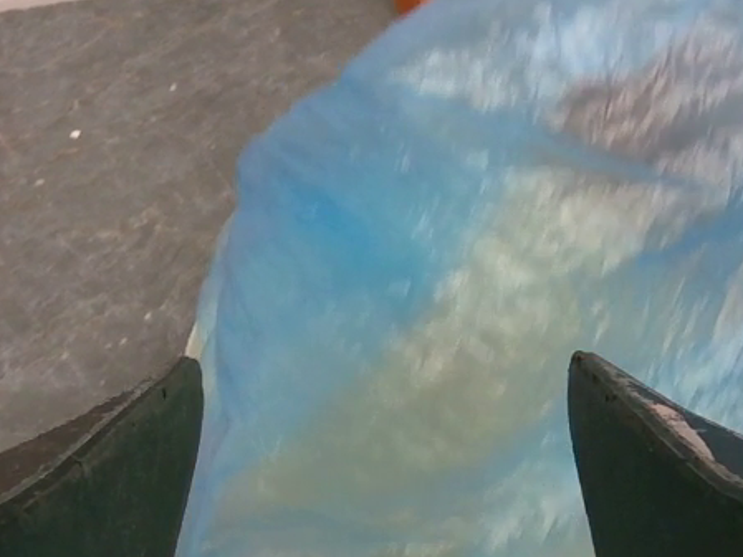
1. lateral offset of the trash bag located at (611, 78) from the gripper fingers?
Roughly 6.7 cm to the right for the trash bag located at (611, 78).
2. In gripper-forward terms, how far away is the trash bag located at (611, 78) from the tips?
9.7 cm from the fingertips.
